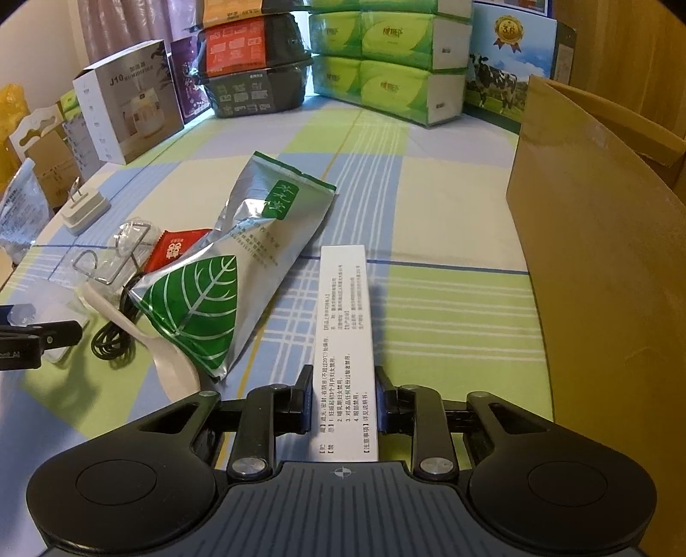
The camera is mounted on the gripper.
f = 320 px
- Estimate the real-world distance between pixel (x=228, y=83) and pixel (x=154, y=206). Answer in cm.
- 26.5 centimeters
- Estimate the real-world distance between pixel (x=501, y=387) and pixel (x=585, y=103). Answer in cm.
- 24.5 centimeters
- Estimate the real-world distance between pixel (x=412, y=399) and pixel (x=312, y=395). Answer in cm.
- 3.8 centimeters
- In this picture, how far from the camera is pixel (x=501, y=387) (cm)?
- 16.4 centimeters
